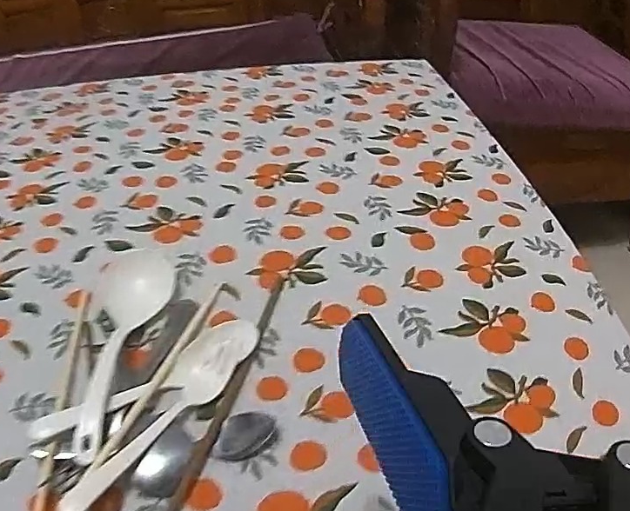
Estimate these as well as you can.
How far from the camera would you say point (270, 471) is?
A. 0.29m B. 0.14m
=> A
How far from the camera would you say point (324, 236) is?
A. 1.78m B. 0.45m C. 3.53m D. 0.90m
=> B
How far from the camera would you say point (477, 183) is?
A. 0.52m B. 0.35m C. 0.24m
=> A
